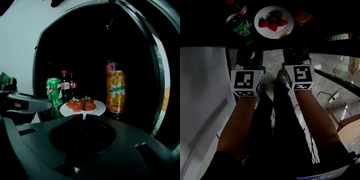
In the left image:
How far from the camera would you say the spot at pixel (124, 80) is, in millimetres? Around 119 millimetres.
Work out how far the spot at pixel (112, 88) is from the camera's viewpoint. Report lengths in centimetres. Around 13.0 centimetres.
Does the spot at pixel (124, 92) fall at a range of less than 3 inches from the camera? No.
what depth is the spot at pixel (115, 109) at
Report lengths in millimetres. Around 129 millimetres.
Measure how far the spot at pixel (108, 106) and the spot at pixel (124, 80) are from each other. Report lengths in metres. Around 0.082 metres.
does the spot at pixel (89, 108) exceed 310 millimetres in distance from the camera No.
